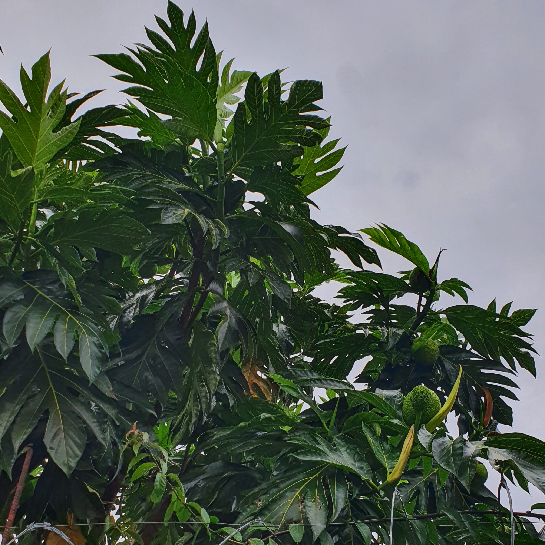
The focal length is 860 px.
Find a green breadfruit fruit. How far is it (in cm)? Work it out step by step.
Pixel: (421, 404)
Edge pixels: (404, 419), (435, 392)
Apparent size = sqrt((435 - 404)**2 + (419 - 392)**2) = 41 px
Physical size ~ 14.0 cm
Distance = focal length * physical size / apparent size = 860 * 14.0 / 41 = 293.7 cm
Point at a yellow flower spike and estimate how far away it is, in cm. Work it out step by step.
Pixel: (446, 406)
Edge pixels: (430, 432), (461, 366)
Apparent size = sqrt((461 - 430)**2 + (432 - 366)**2) = 73 px
Physical size ~ 23.2 cm
Distance = focal length * physical size / apparent size = 860 * 23.2 / 73 = 273.3 cm
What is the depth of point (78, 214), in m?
3.014
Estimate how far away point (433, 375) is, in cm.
361.7
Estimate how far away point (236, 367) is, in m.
3.550
